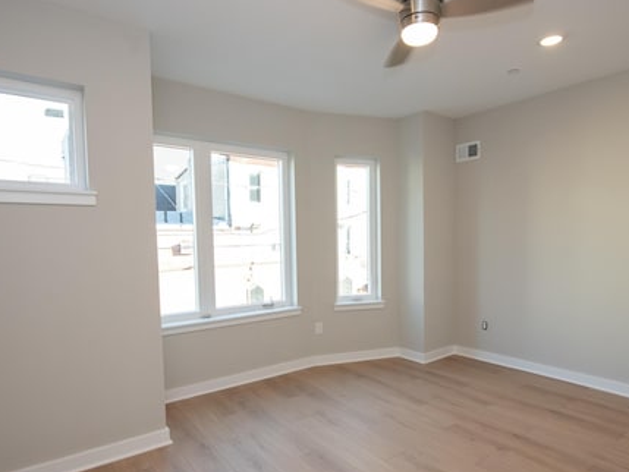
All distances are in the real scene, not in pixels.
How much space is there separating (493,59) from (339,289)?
102 inches

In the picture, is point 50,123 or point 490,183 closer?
point 50,123

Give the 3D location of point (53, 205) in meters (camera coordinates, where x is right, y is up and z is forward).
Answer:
(-1.46, 0.16, 2.26)

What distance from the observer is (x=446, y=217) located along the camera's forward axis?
171 inches

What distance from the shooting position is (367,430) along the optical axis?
2.63 m

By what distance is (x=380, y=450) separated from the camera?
7.73 ft

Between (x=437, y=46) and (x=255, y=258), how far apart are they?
2.44 meters

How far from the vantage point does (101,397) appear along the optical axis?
2.35 metres

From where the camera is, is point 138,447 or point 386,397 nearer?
point 138,447

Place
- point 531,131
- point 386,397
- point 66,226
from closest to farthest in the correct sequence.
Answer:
1. point 66,226
2. point 386,397
3. point 531,131

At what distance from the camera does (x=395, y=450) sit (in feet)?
7.71

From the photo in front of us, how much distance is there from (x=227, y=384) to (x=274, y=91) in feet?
8.91

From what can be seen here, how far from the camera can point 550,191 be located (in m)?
3.61

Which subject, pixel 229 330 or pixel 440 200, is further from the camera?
pixel 440 200

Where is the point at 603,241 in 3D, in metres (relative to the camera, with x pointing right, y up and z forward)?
(2.55, -0.05, 3.23)

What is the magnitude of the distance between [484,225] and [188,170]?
122 inches

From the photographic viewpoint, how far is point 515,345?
3.82 metres

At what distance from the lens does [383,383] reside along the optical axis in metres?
3.50

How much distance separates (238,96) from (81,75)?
1.50m

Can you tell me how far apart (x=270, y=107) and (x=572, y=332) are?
11.8ft

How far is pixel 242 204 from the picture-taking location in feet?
12.6

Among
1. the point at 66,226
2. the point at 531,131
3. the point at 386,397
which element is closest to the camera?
the point at 66,226

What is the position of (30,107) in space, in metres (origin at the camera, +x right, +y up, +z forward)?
(-1.63, 0.72, 2.37)
